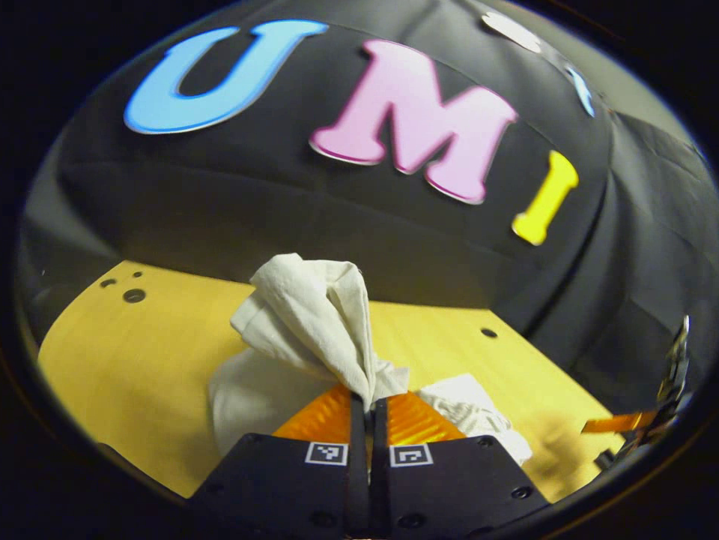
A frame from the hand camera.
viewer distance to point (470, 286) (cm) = 59
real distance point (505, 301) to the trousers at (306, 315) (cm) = 76
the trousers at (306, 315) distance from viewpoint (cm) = 12
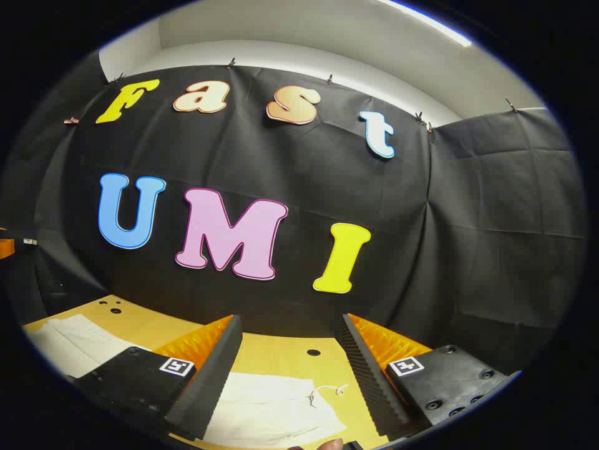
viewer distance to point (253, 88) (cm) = 68
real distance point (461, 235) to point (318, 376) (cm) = 87
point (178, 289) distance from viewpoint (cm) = 63
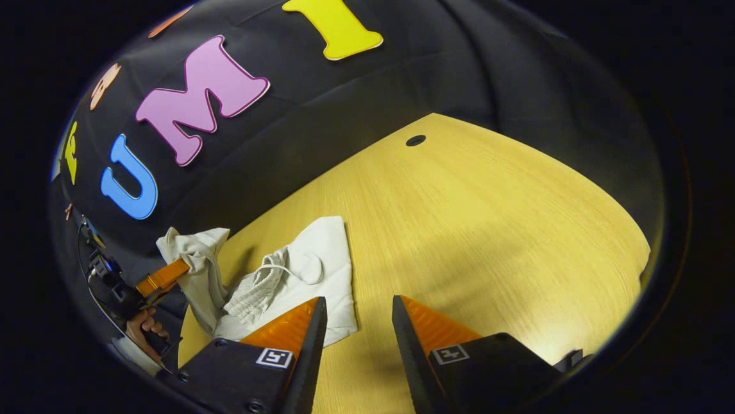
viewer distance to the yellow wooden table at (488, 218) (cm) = 22
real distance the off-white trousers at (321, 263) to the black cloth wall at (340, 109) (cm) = 43
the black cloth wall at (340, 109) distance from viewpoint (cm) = 47
